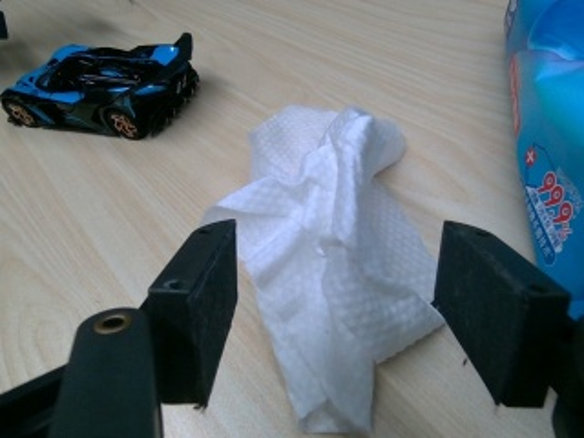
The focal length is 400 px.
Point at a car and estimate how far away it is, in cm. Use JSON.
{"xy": [104, 90], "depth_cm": 23.3}
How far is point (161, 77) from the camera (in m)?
0.229
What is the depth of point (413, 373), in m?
0.131
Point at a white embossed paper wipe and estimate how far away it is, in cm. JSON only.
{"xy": [340, 265], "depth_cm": 12.4}
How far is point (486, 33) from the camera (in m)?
0.252
